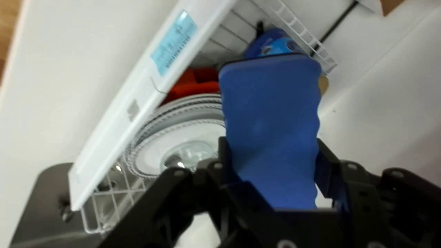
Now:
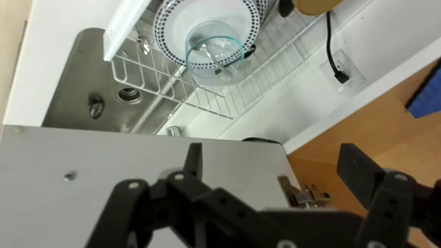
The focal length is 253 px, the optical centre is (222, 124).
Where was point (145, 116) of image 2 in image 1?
[124, 203]
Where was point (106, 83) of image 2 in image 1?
hidden
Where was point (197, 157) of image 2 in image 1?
on the gripper
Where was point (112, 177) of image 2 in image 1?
out of view
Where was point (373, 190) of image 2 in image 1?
on the gripper
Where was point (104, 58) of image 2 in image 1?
[73, 209]
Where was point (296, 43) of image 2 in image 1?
hidden
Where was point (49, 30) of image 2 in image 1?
[5, 178]
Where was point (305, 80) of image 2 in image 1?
hidden
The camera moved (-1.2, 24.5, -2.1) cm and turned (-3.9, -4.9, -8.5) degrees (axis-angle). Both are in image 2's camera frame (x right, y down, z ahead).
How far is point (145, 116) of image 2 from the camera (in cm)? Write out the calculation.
Match in image 1: (124, 203)
Lens distortion: small
Without the rotation = (124, 203) rotated by (3.9, 4.9, 8.5) degrees = (141, 169)
Parallax in y = 169 - 116 = 53 px
Pixels from centre = 169 - 124 = 45 px
Depth = (focal length * move down - pixels from centre * move ahead) / parallax = (253 * 24.5 - 45 * (-2.1)) / 53 = (6198.5 - (-94.5)) / 53 = 6293 / 53 = 118.7 cm
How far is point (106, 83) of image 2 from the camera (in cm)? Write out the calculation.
Match in image 1: hidden, so can't triangulate
Estimated depth ≈ 102.4 cm
